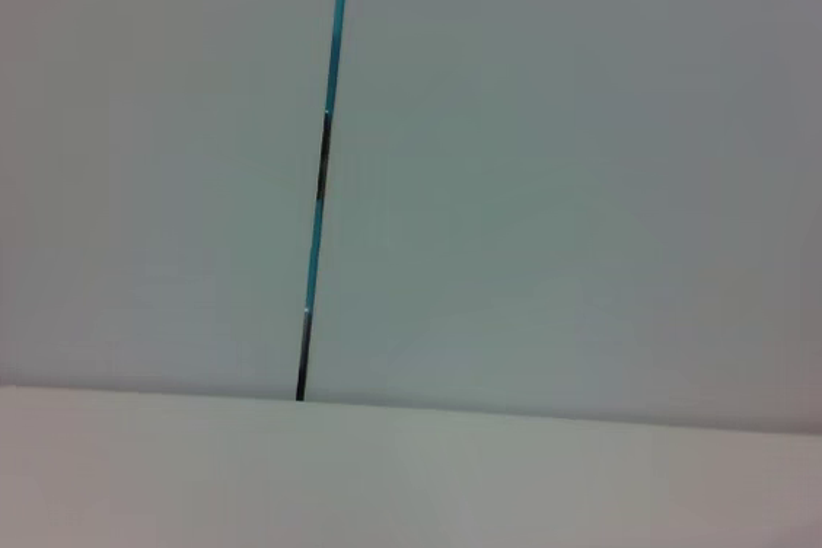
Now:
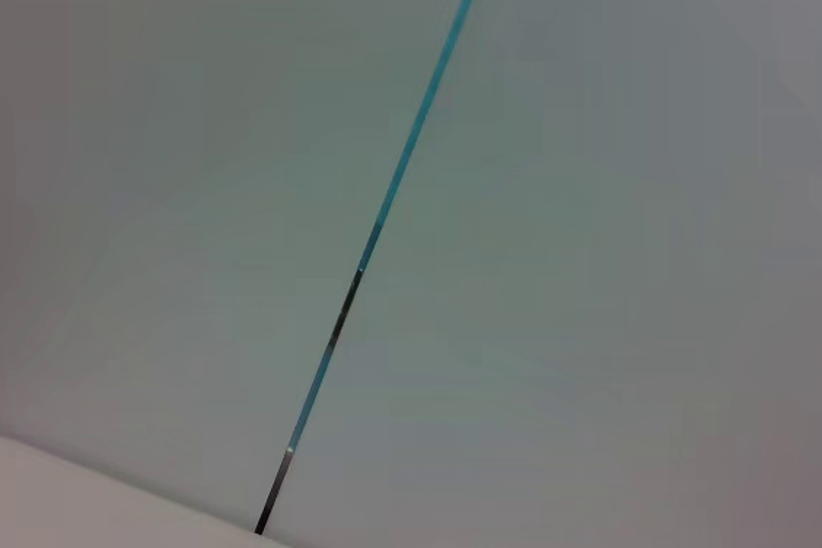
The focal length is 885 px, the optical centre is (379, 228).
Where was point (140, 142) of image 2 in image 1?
[36, 37]
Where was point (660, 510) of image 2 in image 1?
[694, 262]
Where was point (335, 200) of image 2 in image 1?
[279, 42]
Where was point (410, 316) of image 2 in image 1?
[395, 146]
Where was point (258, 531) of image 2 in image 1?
[299, 397]
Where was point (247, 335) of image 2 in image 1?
[228, 215]
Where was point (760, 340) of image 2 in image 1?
[768, 63]
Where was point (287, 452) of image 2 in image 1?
[306, 313]
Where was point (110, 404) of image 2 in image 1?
[108, 322]
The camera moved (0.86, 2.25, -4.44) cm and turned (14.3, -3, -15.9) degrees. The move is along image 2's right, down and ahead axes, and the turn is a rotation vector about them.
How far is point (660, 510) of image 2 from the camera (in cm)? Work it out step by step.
Same point in image 1: (694, 262)
Lens distortion: small
With the camera's turn undone = (694, 262) rotated by (-14.3, 3, 15.9) degrees = (711, 591)
Shift in y = 591 − 510 = 81 px
Pixels from centre = 591 − 228 = 363 px
Depth = (focal length × move down − pixels from centre × move ahead) / shift = (885 × 2.25 − 363 × (-4.44)) / 81 = (1991.25 − (-1611.72)) / 81 = 3602.97 / 81 = 44.5 cm
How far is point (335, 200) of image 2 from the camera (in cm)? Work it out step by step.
Same point in image 1: (279, 42)
Lens distortion: small
With the camera's turn undone = (279, 42) rotated by (-14.3, 3, 15.9) degrees = (350, 250)
Shift in y = 250 − 200 = 50 px
Pixels from centre = 250 − 228 = 22 px
Depth = (focal length × move down − pixels from centre × move ahead) / shift = (885 × 2.25 − 22 × (-4.44)) / 50 = (1991.25 − (-97.68)) / 50 = 2088.93 / 50 = 41.8 cm
